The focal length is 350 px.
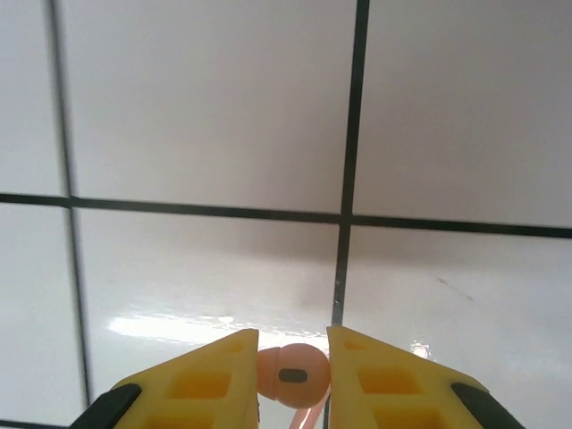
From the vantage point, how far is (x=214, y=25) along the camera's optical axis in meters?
0.111

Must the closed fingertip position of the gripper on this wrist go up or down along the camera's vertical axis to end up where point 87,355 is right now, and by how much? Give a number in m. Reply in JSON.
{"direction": "down", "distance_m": 0.021}

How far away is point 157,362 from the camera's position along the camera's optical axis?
0.456 feet

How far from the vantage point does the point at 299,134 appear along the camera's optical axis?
116 mm

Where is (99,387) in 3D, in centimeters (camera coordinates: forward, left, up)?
(14.4, 7.7, -7.0)

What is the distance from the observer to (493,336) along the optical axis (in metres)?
0.125

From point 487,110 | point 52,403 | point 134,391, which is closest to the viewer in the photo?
point 134,391

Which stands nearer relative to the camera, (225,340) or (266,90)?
(225,340)

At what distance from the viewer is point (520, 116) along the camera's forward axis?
0.357 feet

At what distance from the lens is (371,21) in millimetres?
107

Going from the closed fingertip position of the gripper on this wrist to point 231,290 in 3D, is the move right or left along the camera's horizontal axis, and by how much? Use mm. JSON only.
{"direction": "left", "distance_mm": 22}

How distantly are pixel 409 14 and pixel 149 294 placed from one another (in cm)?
12.9

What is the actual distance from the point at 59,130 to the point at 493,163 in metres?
0.147

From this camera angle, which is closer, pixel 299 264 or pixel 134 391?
pixel 134 391

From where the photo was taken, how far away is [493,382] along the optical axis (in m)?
0.129

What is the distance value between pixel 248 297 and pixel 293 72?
3.10 inches

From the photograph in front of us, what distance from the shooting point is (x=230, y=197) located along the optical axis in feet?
0.401

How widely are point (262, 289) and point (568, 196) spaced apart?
10.6 centimetres

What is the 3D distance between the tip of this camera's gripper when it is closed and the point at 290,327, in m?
0.038

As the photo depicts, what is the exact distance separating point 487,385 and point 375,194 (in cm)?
8.4

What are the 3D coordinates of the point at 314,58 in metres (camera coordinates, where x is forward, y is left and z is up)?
(0.110, -0.009, 0.050)

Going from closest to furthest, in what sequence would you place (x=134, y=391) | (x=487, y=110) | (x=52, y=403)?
(x=134, y=391) < (x=487, y=110) < (x=52, y=403)

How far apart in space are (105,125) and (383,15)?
9.8cm

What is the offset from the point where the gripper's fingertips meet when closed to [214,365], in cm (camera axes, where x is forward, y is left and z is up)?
(-2.2, 1.6, 0.4)

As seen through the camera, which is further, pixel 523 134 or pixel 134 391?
pixel 523 134

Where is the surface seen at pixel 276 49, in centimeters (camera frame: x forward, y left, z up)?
(11.1, 0.3, 5.3)

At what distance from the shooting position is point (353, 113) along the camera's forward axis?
0.113m
